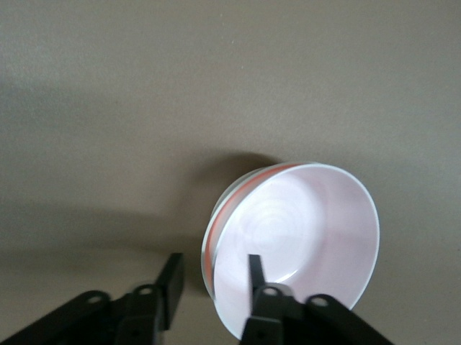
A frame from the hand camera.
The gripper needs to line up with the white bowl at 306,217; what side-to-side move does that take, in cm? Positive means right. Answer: 6.6
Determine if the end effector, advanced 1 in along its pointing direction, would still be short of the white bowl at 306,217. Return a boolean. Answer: true
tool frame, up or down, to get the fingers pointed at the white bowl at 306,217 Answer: up
